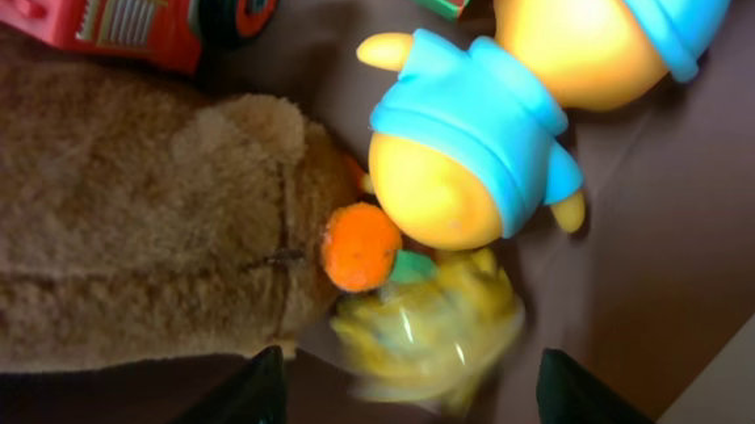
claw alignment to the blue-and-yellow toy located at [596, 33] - 1.6 inches to the right, then 2.7 inches up
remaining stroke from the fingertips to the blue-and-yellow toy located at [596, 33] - 1.3 inches
